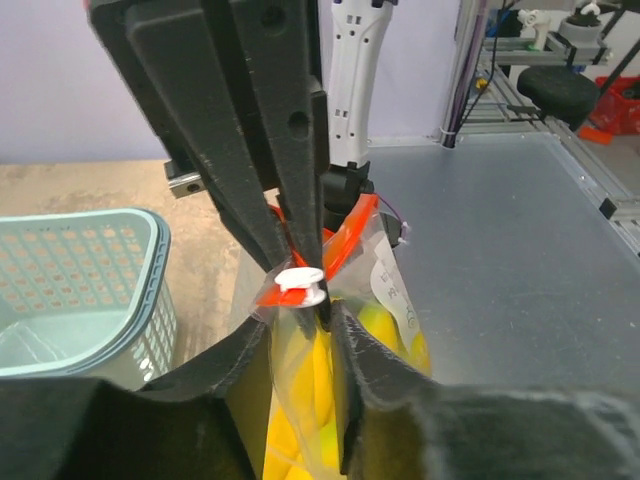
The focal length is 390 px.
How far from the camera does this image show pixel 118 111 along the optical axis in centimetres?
76.8

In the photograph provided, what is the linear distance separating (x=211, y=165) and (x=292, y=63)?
0.041 meters

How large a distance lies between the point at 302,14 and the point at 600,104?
3086mm

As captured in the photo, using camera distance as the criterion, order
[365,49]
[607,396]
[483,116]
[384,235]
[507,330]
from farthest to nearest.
[483,116] → [507,330] → [365,49] → [384,235] → [607,396]

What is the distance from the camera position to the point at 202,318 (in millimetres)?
531

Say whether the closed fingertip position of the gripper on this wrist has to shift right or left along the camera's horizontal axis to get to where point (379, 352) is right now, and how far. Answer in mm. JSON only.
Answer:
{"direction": "right", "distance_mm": 21}

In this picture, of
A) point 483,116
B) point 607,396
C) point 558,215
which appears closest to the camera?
point 607,396

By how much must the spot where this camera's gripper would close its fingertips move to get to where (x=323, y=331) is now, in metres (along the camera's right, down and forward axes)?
(0.008, 0.010, 0.008)

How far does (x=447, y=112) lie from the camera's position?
795mm

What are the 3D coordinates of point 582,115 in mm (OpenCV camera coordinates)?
(1007, -500, 1504)

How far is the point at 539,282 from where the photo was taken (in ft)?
1.856

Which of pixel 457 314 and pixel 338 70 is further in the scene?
pixel 457 314

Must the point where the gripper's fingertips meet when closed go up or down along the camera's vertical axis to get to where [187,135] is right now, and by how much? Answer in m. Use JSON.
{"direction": "up", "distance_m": 0.059}

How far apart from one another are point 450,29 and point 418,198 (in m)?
0.314

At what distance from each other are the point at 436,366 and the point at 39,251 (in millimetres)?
492

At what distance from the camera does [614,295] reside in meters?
0.549

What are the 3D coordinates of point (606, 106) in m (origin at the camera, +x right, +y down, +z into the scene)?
(1.789, -0.870, 2.442)

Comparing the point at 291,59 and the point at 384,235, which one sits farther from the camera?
the point at 384,235

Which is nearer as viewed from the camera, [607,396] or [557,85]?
[607,396]

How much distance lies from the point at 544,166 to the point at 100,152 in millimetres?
927

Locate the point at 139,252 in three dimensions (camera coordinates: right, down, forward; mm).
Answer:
(-222, 11, 463)

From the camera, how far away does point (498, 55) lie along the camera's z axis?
1.170 meters

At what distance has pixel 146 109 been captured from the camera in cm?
13.2

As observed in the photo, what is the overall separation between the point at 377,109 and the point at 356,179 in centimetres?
34.6

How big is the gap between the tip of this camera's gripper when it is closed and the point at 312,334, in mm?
11

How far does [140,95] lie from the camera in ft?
0.416

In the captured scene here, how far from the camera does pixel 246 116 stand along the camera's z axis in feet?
0.419
